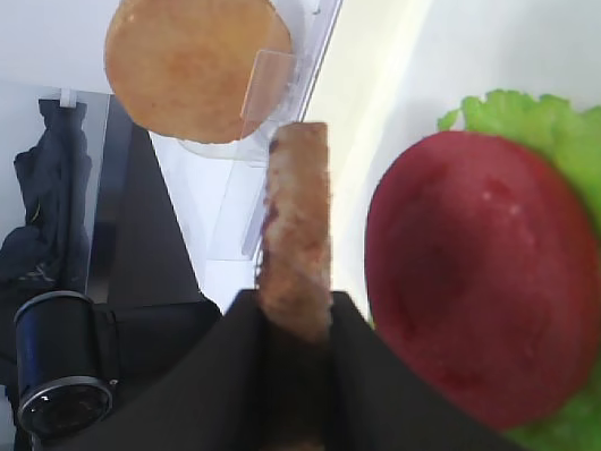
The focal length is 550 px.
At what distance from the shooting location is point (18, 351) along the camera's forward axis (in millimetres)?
425

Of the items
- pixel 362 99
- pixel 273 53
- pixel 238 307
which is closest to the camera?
pixel 238 307

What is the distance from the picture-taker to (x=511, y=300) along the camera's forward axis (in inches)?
5.33

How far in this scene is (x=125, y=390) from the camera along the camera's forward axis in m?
0.418

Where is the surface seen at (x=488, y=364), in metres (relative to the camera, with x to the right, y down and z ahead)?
(0.048, 0.035, 0.143)

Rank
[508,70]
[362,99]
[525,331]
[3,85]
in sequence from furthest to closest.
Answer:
[3,85]
[362,99]
[508,70]
[525,331]

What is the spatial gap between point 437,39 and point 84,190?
3.427 ft

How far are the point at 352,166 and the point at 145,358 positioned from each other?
0.850 feet

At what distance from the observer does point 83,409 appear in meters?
0.401

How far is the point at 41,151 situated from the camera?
1.319 meters

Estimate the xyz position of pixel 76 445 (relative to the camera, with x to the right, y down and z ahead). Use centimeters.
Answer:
(-2.4, 2.4, 6.1)

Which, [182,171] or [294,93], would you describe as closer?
[294,93]

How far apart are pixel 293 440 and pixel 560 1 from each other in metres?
0.137

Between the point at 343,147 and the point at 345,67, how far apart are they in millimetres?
37

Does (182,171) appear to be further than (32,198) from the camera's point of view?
No

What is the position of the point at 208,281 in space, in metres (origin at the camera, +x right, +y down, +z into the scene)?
(-0.075, 0.045, 0.450)

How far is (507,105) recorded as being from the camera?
0.143 metres

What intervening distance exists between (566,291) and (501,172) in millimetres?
32

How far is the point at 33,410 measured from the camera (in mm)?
388

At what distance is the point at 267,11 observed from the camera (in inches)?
10.89

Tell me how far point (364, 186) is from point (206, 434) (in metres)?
0.189

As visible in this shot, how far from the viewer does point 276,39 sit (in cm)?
28.5

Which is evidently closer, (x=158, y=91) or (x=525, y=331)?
(x=525, y=331)
